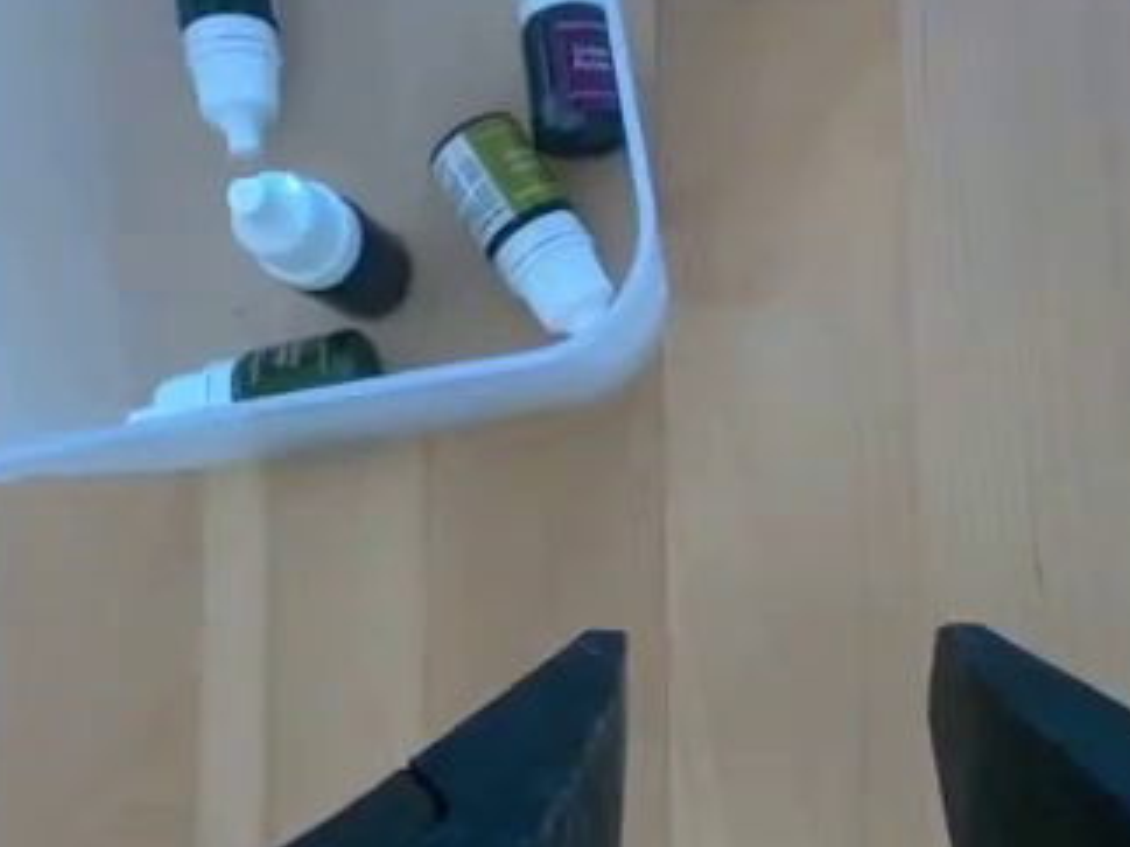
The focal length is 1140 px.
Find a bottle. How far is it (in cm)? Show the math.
Pixel: (488, 169)
Opposite edges: (484, 250), (564, 199)
Size in pixels = sqrt((564 - 484)^2 + (250 - 199)^2) = 95 px
Real size ≈ 1.7 cm
Distance = focal length * real size / size in pixels = 1140 * 1.7 / 95 = 20.4 cm
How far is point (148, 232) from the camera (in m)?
0.237
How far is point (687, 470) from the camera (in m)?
0.216
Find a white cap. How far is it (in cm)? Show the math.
Pixel: (295, 222)
Opposite edges: (250, 180), (344, 274)
Size in pixels = sqrt((344 - 250)^2 + (274 - 180)^2) = 133 px
Real size ≈ 2.2 cm
Distance = focal length * real size / size in pixels = 1140 * 2.2 / 133 = 18.9 cm
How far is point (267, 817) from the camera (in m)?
0.220
